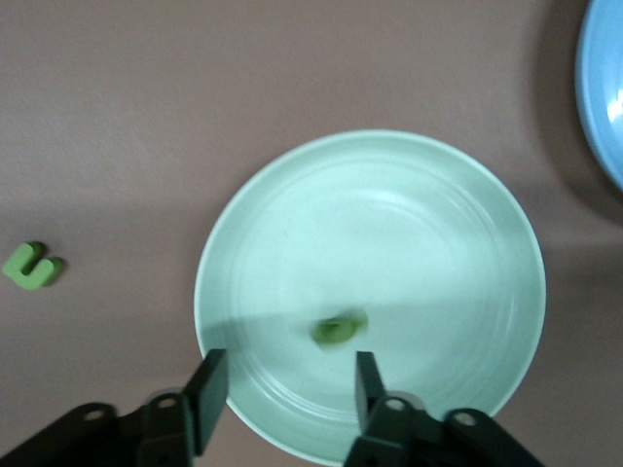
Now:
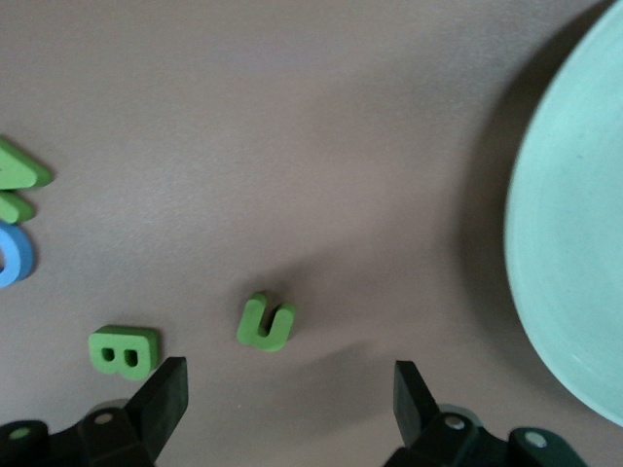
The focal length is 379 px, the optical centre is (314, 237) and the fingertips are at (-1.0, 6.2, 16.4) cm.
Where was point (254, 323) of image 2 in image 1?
[20, 262]
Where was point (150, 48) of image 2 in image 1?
out of view
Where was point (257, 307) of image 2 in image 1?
[27, 251]
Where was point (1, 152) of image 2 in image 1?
out of view
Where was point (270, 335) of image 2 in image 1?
[30, 275]
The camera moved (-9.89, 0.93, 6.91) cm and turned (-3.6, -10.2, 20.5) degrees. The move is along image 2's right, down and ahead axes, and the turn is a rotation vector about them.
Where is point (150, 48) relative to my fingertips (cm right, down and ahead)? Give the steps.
In image 1: out of view, so can't triangulate
Depth by eye ≈ 15.9 cm
Right of the camera ≈ -7.0 cm
Down from the camera ≈ -8.1 cm
Offset = (right, down, depth) − fingertips = (-7.0, -8.1, 15.9) − (-1.0, 6.2, 16.4) = (-6.0, -14.3, -0.5) cm
Between the fingers? no
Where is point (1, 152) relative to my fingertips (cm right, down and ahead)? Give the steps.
In image 1: out of view, so can't triangulate
Depth by eye ≈ 16.5 cm
Right of the camera ≈ -13.8 cm
Down from the camera ≈ -3.8 cm
Offset = (right, down, depth) − fingertips = (-13.8, -3.8, 16.5) − (-1.0, 6.2, 16.4) = (-12.8, -10.0, 0.1) cm
Between the fingers? no
